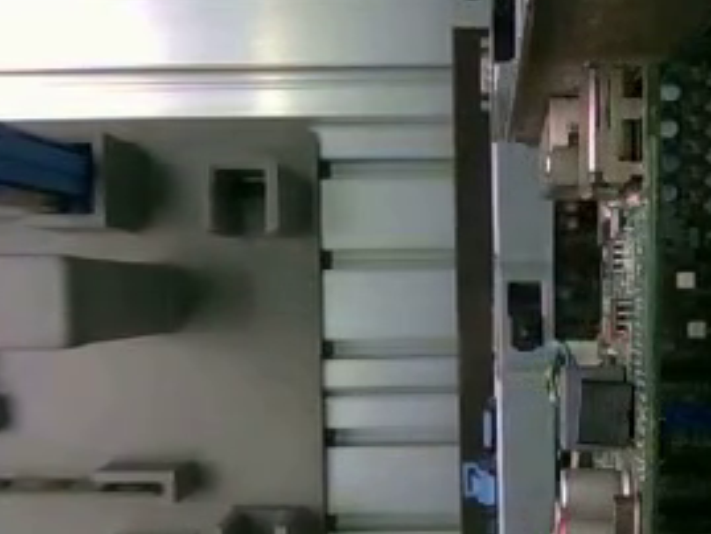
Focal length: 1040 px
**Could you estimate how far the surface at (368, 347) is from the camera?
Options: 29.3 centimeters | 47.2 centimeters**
47.2 centimeters

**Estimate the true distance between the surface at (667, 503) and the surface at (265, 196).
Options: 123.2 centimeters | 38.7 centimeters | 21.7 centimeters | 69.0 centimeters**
21.7 centimeters

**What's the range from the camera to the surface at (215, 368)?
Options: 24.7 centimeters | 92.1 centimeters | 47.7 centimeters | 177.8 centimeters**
47.7 centimeters

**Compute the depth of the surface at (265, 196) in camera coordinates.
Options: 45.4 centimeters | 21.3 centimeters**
45.4 centimeters

